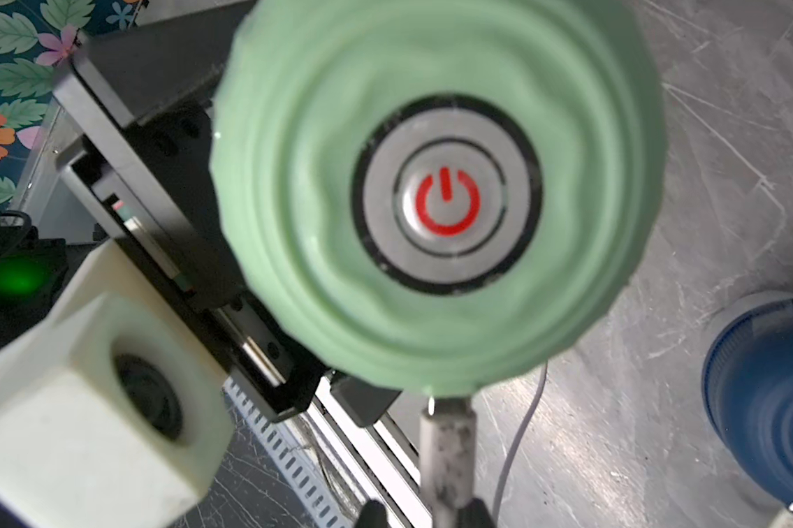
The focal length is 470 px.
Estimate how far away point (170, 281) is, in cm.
14.1
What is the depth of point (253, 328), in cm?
15.3
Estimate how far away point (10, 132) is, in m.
0.581
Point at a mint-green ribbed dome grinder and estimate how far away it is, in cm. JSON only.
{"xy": [440, 154], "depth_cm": 6.5}
